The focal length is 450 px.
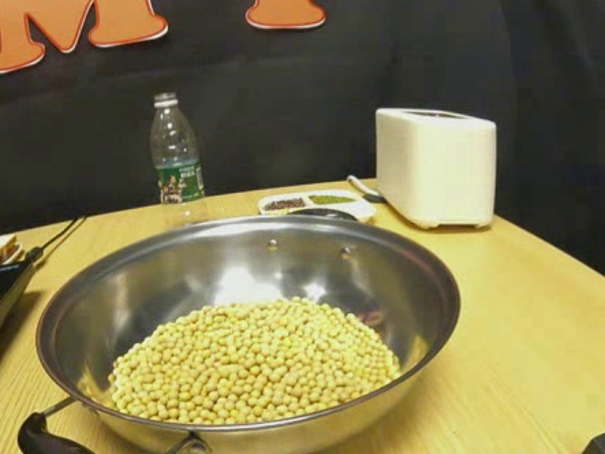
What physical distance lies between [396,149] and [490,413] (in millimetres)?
450

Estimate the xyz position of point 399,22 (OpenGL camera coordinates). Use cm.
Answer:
(23.7, 52.1, -85.5)

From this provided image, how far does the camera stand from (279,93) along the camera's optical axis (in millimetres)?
849

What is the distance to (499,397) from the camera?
0.249 metres

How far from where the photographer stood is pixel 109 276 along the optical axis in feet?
1.013

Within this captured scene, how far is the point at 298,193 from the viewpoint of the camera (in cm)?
71.8

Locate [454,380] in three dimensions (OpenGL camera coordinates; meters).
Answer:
(0.108, -0.111, -0.269)

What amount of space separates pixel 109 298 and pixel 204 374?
0.103 m

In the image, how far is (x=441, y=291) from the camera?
10.04 inches

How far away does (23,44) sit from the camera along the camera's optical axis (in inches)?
25.83

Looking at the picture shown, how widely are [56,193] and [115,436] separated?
72.1cm

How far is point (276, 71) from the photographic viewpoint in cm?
83.2

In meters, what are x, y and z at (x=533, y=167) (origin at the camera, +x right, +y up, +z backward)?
(0.563, 0.191, -0.947)

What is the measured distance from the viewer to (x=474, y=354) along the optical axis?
0.296 meters

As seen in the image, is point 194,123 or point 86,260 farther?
point 194,123

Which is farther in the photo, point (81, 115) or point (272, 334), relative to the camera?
point (81, 115)

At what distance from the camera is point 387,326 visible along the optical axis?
0.300 metres

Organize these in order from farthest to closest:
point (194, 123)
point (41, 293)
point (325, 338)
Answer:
point (194, 123) > point (41, 293) > point (325, 338)

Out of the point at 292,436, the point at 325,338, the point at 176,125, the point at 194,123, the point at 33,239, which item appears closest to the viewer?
the point at 292,436

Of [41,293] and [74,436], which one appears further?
[41,293]

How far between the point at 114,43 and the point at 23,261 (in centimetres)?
55.0

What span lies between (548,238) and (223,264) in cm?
91.1

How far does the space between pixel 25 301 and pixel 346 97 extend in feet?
2.419
